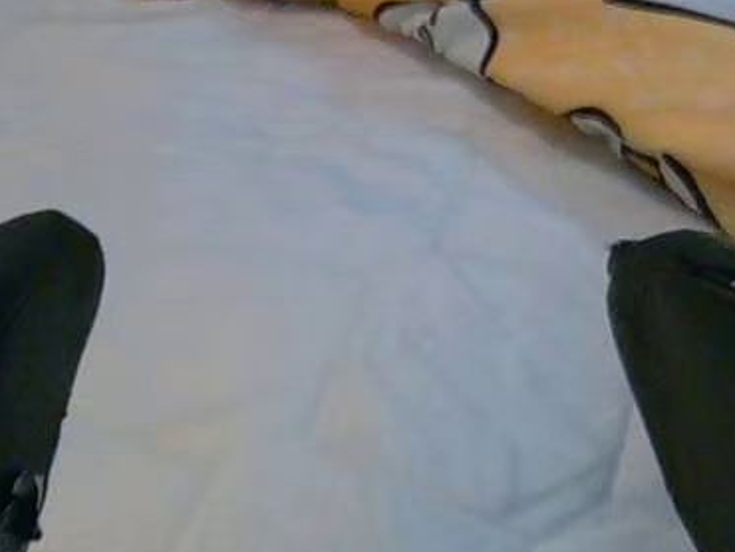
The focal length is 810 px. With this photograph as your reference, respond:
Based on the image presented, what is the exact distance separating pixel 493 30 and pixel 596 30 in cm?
5.9

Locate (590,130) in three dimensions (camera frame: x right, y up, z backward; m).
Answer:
(0.102, 0.068, -0.383)

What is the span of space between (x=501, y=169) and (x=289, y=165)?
0.116 metres

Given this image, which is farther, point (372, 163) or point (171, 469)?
point (372, 163)

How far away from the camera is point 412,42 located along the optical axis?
51.7 cm

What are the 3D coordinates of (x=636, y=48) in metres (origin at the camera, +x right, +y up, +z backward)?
(0.119, 0.101, -0.367)

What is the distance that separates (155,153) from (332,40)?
147 mm

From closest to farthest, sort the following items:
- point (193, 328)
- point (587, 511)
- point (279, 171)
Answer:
point (587, 511) < point (193, 328) < point (279, 171)

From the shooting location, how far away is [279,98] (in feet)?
1.653

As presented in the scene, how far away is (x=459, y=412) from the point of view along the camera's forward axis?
0.332m

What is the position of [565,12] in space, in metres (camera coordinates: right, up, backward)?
(0.095, 0.127, -0.393)

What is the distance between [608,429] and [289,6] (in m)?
0.401

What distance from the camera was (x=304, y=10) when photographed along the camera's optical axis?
1.916ft

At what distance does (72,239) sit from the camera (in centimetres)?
9.4

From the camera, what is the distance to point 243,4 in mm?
613

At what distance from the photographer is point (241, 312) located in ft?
1.242

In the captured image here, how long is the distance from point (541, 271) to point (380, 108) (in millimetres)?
158

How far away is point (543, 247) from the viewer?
0.375 meters

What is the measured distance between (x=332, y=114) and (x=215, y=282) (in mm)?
142

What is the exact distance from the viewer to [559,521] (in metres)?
0.315

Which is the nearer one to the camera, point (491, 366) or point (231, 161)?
point (491, 366)

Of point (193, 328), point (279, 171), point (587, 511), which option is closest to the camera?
point (587, 511)
